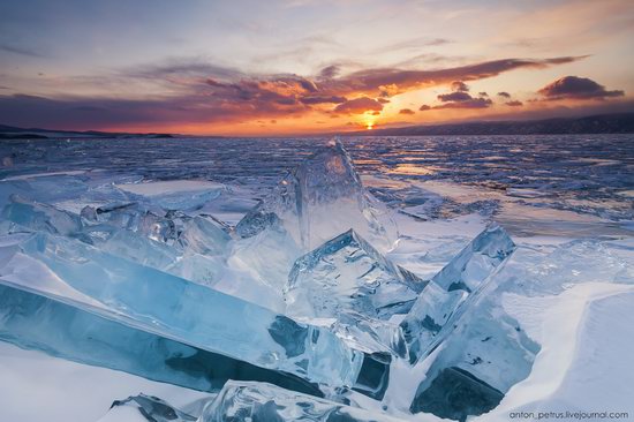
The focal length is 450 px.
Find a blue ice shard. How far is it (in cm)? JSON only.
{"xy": [323, 203], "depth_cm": 202.4}
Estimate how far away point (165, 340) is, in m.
1.033
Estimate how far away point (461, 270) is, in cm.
134.5
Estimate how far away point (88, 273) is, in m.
1.255
